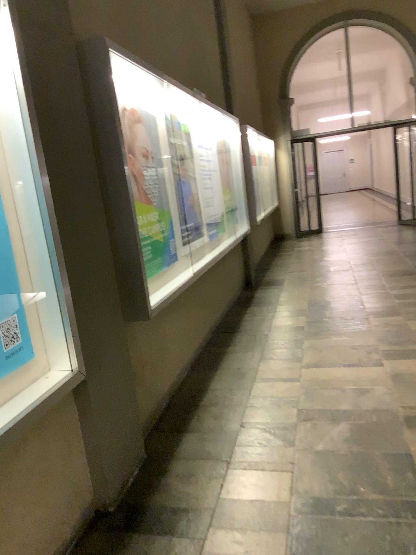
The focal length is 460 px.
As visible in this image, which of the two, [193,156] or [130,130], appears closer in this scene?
[130,130]

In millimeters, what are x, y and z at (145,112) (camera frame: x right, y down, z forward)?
(-408, -1045, 3029)

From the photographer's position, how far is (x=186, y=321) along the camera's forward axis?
3.64 m

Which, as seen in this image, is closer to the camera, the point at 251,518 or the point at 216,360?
the point at 251,518

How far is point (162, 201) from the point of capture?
130 inches

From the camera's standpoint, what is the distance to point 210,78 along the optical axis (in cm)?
479

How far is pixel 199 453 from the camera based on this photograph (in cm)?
253

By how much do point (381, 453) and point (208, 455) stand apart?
896 millimetres

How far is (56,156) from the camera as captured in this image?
1921 mm

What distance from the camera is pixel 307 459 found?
2.35 meters

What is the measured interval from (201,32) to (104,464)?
167 inches

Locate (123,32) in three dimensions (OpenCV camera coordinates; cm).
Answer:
(-57, -162, 312)

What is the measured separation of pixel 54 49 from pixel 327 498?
2277 mm

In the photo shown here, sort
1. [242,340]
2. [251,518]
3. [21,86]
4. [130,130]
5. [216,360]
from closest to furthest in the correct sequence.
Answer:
1. [21,86]
2. [251,518]
3. [130,130]
4. [216,360]
5. [242,340]

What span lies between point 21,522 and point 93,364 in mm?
678

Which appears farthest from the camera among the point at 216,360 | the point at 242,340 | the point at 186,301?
the point at 242,340

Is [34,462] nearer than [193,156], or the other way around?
[34,462]

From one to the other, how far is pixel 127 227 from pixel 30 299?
2.89 feet

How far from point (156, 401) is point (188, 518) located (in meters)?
1.01

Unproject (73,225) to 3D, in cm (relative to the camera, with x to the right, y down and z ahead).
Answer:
(-60, -21, 207)

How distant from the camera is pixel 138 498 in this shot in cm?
222

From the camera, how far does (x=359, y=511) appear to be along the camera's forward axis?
6.40 ft

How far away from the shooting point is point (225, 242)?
4.64 meters
